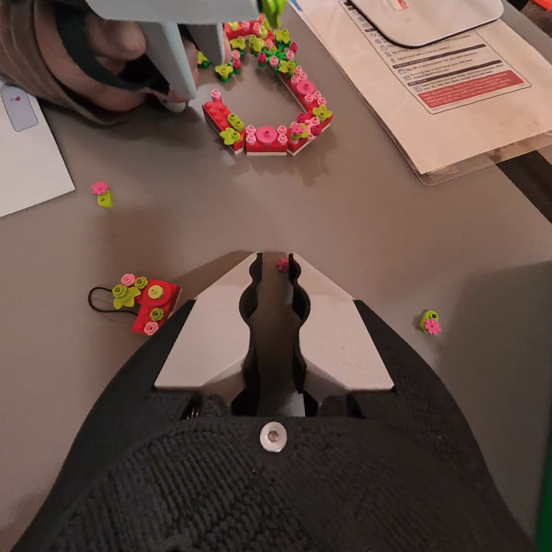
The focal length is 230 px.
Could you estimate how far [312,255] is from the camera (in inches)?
6.50

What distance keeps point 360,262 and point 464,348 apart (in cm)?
8.7

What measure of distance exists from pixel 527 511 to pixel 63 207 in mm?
340

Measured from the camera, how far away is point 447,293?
0.16m

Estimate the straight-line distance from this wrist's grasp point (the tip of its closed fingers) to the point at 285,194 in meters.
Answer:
0.06

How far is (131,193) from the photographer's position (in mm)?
170

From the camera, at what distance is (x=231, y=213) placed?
0.560 ft

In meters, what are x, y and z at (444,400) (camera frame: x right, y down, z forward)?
(0.044, 0.032, 0.060)

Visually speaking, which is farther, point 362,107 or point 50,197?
point 362,107

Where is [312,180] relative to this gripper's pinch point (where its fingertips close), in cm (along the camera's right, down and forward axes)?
(2.9, -6.3, 3.1)

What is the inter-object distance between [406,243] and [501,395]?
0.11 meters

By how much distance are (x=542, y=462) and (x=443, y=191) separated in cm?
18.7

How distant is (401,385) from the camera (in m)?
0.06

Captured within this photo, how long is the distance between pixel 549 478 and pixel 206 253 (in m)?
0.24

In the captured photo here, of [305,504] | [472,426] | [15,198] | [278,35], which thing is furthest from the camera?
[278,35]

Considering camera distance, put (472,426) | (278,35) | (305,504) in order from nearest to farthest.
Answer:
(305,504)
(472,426)
(278,35)

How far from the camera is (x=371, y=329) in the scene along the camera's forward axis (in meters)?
0.08

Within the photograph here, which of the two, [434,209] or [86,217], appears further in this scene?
[434,209]

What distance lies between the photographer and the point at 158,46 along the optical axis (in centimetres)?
10.2

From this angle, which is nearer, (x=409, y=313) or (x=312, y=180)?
(x=409, y=313)

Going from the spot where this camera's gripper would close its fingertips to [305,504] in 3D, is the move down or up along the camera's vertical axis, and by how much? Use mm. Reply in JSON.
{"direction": "down", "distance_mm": 54}

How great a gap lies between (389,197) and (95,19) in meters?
0.19

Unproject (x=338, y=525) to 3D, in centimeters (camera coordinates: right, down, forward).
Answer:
(1.0, 4.2, 3.9)

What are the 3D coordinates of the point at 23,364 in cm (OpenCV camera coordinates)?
(-14.6, 5.1, 13.3)

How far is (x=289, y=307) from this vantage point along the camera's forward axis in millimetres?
153

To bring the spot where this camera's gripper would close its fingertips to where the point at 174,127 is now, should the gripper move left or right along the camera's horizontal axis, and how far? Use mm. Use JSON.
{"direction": "left", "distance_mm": 83}

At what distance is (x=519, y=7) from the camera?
3.708 feet
